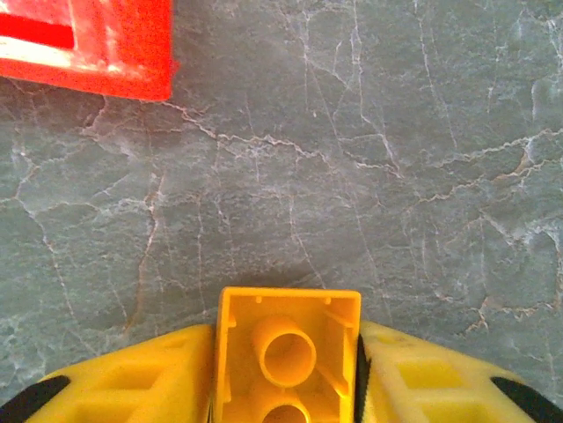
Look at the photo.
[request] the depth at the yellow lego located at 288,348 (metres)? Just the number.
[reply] 0.087
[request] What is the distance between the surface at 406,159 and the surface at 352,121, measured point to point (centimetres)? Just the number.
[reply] 2.1
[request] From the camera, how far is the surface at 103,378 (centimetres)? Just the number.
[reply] 6.5
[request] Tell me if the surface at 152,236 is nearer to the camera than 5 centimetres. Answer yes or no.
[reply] No
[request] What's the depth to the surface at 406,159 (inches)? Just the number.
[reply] 4.3
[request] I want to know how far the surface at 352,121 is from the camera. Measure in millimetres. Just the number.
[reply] 105
